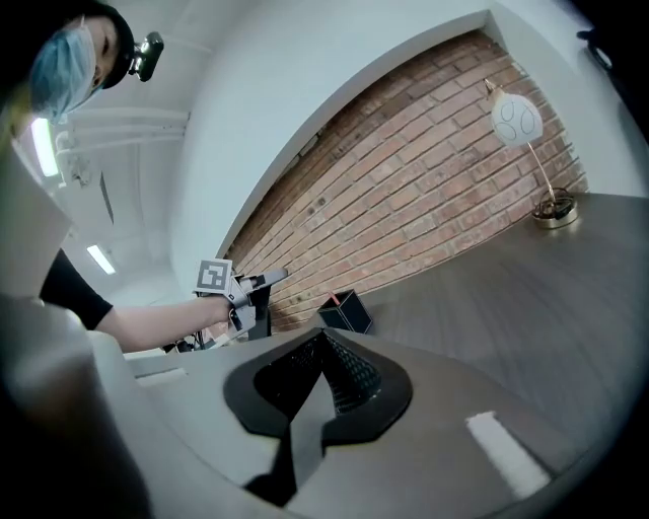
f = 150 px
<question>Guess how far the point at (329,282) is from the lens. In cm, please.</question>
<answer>74.8 centimetres</answer>
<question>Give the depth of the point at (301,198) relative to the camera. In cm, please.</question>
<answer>68.5 centimetres</answer>
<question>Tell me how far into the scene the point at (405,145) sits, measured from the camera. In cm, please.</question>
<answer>42.1 centimetres</answer>
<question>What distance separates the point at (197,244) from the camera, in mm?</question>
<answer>1275 millimetres</answer>
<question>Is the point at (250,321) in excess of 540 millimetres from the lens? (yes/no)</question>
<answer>no</answer>
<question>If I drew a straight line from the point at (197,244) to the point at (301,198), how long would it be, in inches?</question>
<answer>52.4 inches</answer>
